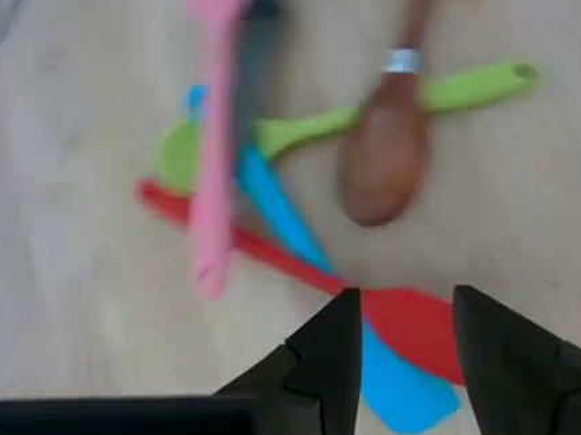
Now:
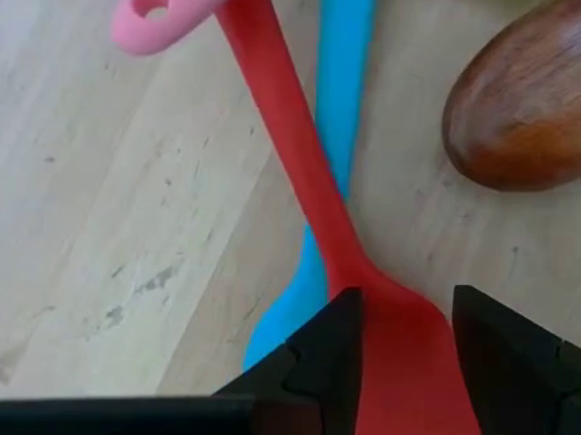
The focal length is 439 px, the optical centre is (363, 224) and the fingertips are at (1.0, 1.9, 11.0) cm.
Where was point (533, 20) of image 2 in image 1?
[349, 144]
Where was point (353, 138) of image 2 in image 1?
[314, 243]
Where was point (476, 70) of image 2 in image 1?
[340, 181]
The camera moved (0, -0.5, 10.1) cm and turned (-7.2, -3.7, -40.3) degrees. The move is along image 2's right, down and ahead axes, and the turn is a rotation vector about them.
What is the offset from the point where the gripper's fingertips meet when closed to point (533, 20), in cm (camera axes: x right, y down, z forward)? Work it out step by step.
In image 1: (349, 144)
Lens distortion: small
With the camera's turn undone = (349, 144) rotated by (7.2, 3.7, 40.3) degrees = (451, 110)
Shift in y = 110 - 20 = 90 px
Pixels from centre = 110 - 224 = -114 px
Depth = (focal length · move down - pixels from centre · move ahead) / shift = (439 · (-0.5) - (-114) · 10.1) / 90 = (-219.5 - (-1151.4)) / 90 = 931.9 / 90 = 10.4 cm
Right of the camera = (x - centre x) · depth / focal length = (533 - 363) · 10.4 / 439 = 4.0 cm
Down from the camera = (y - centre y) · depth / focal length = (20 - 224) · 10.4 / 439 = -4.8 cm
Offset = (right, down, depth) - fingertips = (4.0, -4.8, 10.4) - (1.0, 1.9, 11.0) = (3.0, -6.7, -0.6) cm
Between the fingers? no
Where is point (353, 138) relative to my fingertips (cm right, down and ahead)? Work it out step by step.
In image 1: (314, 243)
Lens distortion: small, but the point shifts too little to triangulate reliably
Depth by eye ≈ 11.9 cm
Right of the camera = (x - centre x) · depth / focal length = (353 - 363) · 11.9 / 439 = -0.3 cm
Down from the camera = (y - centre y) · depth / focal length = (138 - 224) · 11.9 / 439 = -2.3 cm
Offset = (right, down, depth) - fingertips = (-0.3, -2.3, 11.9) - (1.0, 1.9, 11.0) = (-1.3, -4.2, 0.9) cm
Between the fingers? no
